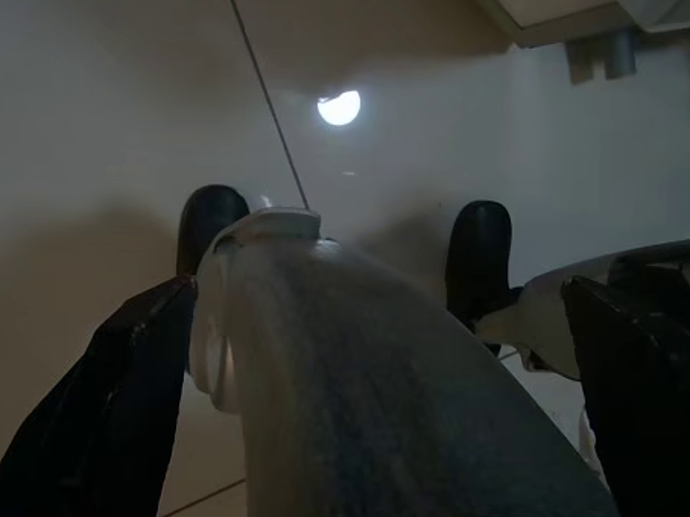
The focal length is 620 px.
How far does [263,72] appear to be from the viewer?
58.3cm

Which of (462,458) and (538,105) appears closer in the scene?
(462,458)

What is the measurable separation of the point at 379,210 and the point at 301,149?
102 millimetres

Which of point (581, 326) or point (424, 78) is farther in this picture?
point (424, 78)

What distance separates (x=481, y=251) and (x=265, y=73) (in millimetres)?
275

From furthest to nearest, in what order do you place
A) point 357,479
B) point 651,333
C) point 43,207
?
point 43,207, point 357,479, point 651,333

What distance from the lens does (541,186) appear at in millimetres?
682

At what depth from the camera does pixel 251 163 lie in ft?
1.939

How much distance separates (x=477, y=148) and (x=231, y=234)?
36.7cm

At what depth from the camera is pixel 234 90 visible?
576mm

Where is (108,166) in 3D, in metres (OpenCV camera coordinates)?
(-0.215, -0.084, 0.556)

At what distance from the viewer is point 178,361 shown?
0.101 m

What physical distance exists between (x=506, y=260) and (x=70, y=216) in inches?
16.66

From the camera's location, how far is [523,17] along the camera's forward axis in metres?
0.583

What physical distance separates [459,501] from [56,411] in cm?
7.0

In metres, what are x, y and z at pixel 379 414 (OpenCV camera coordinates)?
(0.007, 0.033, 0.131)

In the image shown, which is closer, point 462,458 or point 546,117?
point 462,458

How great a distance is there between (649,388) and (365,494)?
0.053 meters

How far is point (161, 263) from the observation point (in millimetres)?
579

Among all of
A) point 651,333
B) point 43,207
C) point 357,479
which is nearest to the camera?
point 651,333

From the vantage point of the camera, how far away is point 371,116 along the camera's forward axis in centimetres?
61.7

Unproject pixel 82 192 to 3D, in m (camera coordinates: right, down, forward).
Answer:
(-0.238, -0.060, 0.554)

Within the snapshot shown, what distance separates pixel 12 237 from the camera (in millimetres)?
543
